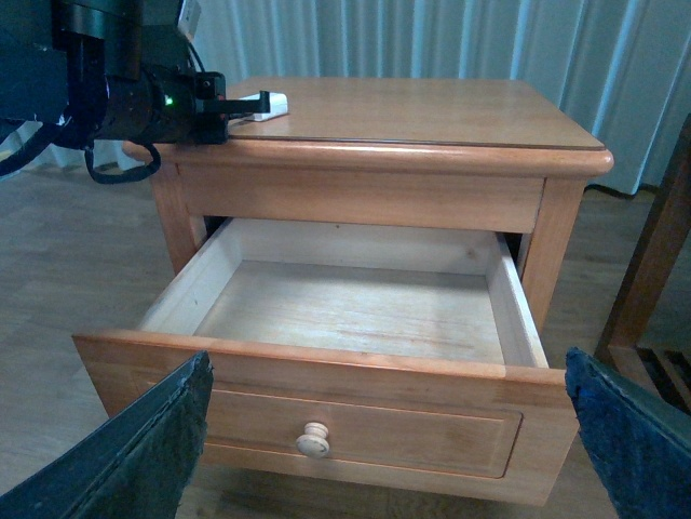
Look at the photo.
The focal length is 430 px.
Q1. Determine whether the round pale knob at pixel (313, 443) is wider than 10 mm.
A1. Yes.

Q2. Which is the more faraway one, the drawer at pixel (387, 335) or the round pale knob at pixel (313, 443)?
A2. The drawer.

